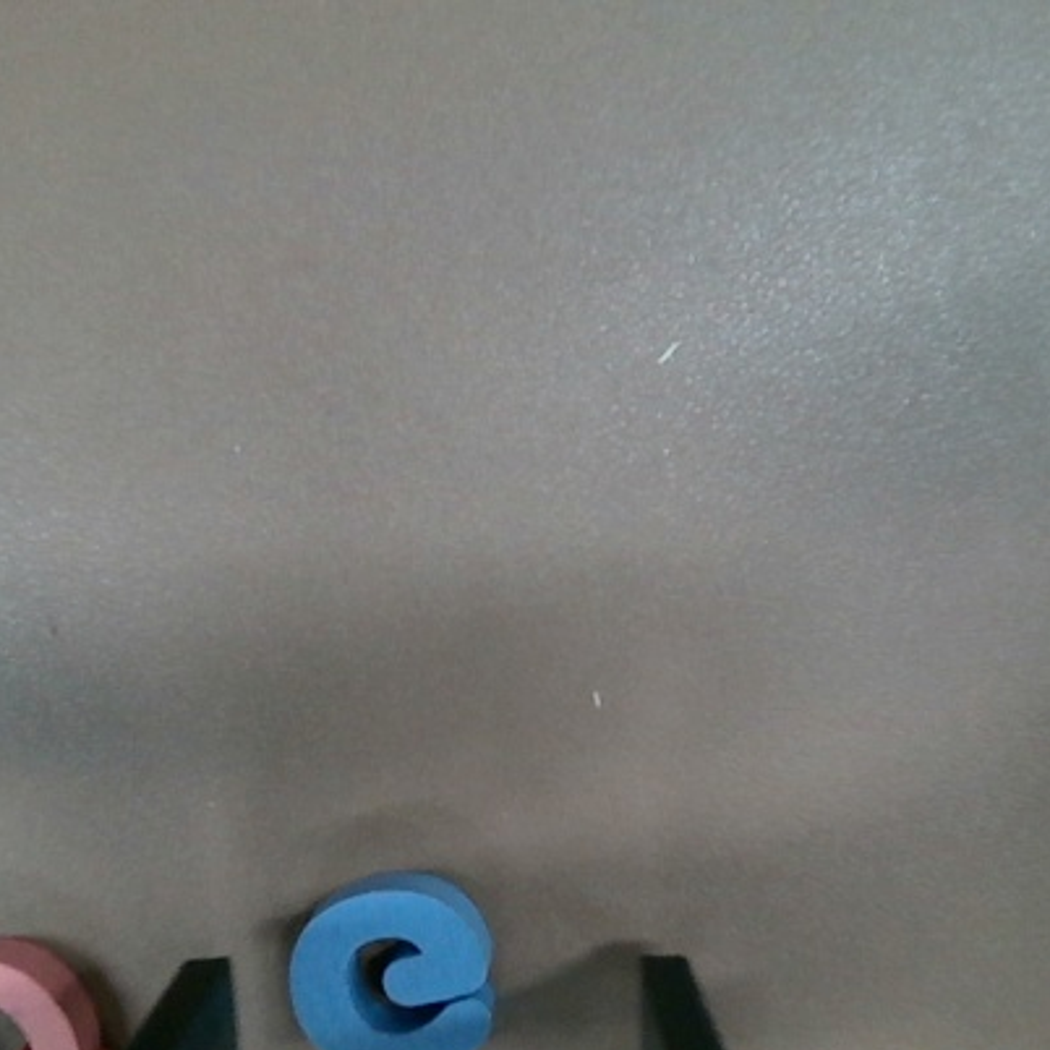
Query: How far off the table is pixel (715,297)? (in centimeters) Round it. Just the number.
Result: 0
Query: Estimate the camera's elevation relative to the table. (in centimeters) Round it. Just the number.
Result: 15
